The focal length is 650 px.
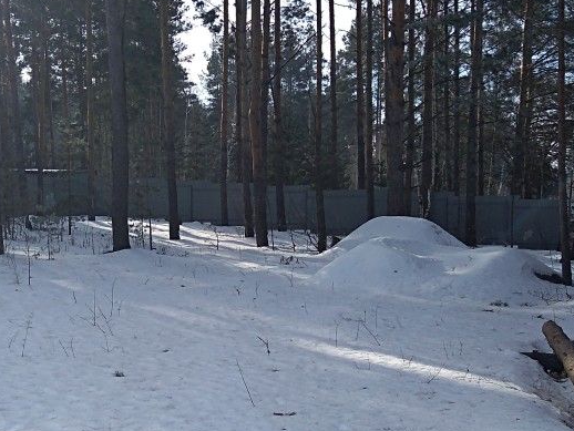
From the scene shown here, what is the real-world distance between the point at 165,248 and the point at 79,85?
53.1 ft

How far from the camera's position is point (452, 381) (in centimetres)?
613

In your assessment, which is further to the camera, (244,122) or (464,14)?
(244,122)

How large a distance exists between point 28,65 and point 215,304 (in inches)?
875

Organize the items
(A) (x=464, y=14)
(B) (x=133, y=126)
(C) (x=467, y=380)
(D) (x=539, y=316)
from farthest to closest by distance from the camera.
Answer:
(B) (x=133, y=126) → (A) (x=464, y=14) → (D) (x=539, y=316) → (C) (x=467, y=380)

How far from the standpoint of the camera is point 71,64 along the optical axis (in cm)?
2894

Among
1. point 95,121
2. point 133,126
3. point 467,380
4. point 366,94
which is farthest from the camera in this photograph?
point 133,126

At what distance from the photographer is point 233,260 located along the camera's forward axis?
15204 mm

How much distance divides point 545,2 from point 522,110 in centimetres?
603

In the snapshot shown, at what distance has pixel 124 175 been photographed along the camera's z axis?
46.7 feet

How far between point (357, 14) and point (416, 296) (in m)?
16.1

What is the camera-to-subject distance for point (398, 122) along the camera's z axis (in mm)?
14180

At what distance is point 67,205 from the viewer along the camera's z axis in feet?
56.8

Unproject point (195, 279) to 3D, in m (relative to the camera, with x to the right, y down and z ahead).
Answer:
(-1.74, 1.21, 12.13)

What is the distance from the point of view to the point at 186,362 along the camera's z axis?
21.5 ft

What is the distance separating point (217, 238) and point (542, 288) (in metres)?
9.69

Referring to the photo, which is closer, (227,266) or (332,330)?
(332,330)

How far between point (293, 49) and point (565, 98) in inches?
783

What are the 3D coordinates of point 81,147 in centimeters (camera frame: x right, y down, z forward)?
(-788, -257, 2442)

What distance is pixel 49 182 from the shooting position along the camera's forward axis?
25.8 m

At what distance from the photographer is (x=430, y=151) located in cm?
2232

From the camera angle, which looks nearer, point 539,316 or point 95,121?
point 539,316

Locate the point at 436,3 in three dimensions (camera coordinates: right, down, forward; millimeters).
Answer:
(3851, -5555, 18076)
